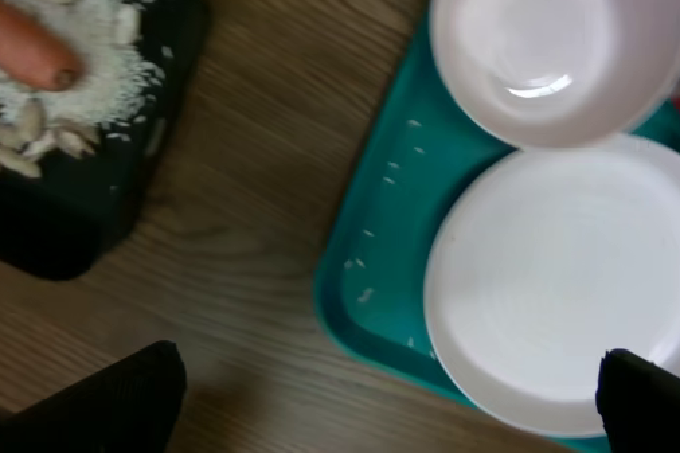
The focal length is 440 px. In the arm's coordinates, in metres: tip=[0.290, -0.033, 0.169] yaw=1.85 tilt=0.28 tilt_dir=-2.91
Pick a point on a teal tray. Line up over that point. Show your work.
Teal tray: pixel (432, 151)
Where the gripper would land: (387, 217)
Error right in the picture ≈ 0.027 m
Error up in the picture ≈ 0.040 m
Picture right, in the arm's axes = (cos(yaw), sin(yaw)) = (cos(1.85), sin(1.85)) = (-0.276, 0.961)
Picture up, in the arm's axes = (-sin(yaw), cos(yaw)) = (-0.961, -0.276)
Move = error right * picture right + error up * picture up = 0.027 * (-0.276, 0.961) + 0.040 * (-0.961, -0.276) = (-0.046, 0.015) m
New position = tip + move = (0.290, -0.033) + (-0.046, 0.015) = (0.244, -0.018) m
Distance to move = sqrt((-0.046)^2 + 0.015^2) = 0.048 m
Already lined up (within 0.02 m)? 0.048 >= 0.02, so no
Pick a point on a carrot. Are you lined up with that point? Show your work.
Carrot: pixel (19, 45)
Where the gripper would land: (387, 217)
Error right in the picture ≈ -0.181 m
Error up in the picture ≈ 0.091 m
Picture right, in the arm's axes = (cos(yaw), sin(yaw)) = (cos(1.85), sin(1.85)) = (-0.276, 0.961)
Picture up, in the arm's axes = (-sin(yaw), cos(yaw)) = (-0.961, -0.276)
Move = error right * picture right + error up * picture up = -0.181 * (-0.276, 0.961) + 0.091 * (-0.961, -0.276) = (-0.037, -0.199) m
New position = tip + move = (0.290, -0.033) + (-0.037, -0.199) = (0.253, -0.232) m
Distance to move = sqrt((-0.037)^2 + (-0.199)^2) = 0.202 m
Lined up (within 0.02 m)? 0.202 >= 0.02, so no
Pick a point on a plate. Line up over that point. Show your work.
Plate: pixel (586, 265)
Where the gripper would land: (387, 217)
Error right in the picture ≈ 0.124 m
Error up in the picture ≈ -0.028 m
Picture right, in the arm's axes = (cos(yaw), sin(yaw)) = (cos(1.85), sin(1.85)) = (-0.276, 0.961)
Picture up, in the arm's axes = (-sin(yaw), cos(yaw)) = (-0.961, -0.276)
Move = error right * picture right + error up * picture up = 0.124 * (-0.276, 0.961) + (-0.028) * (-0.961, -0.276) = (-0.007, 0.127) m
New position = tip + move = (0.290, -0.033) + (-0.007, 0.127) = (0.283, 0.094) m
Distance to move = sqrt((-0.007)^2 + 0.127^2) = 0.127 m
Already lined up (within 0.02 m)? 0.127 >= 0.02, so no
